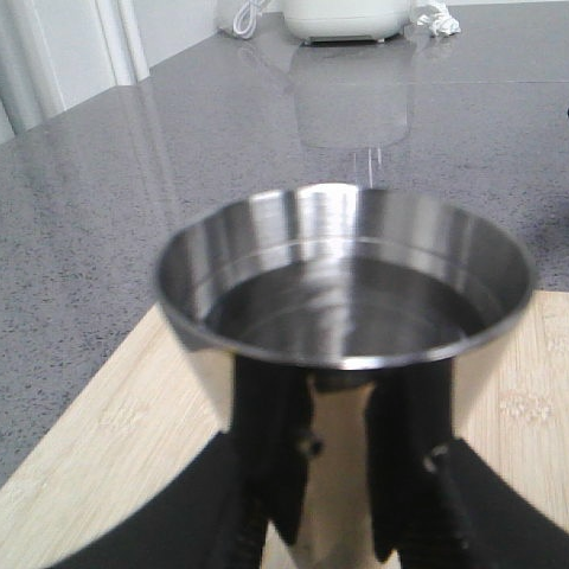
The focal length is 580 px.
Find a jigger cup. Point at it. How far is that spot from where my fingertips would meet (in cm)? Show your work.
Where the fingertips would meet: pixel (335, 426), depth ≈ 11.6 cm
Jigger cup: pixel (343, 314), depth ≈ 10.7 cm
Forward = object depth - fingertip depth = 10.7 - 11.6 = -0.9 cm
Right of the fingertips ≈ 0.1 cm
Down from the fingertips ≈ -2.3 cm
Total distance = √(forward² + right² + down²) = √((-0.9)² + 0.1² + (-2.3)²) = 2.5 cm
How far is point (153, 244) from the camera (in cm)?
41.0
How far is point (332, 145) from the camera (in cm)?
56.5
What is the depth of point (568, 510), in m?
0.197
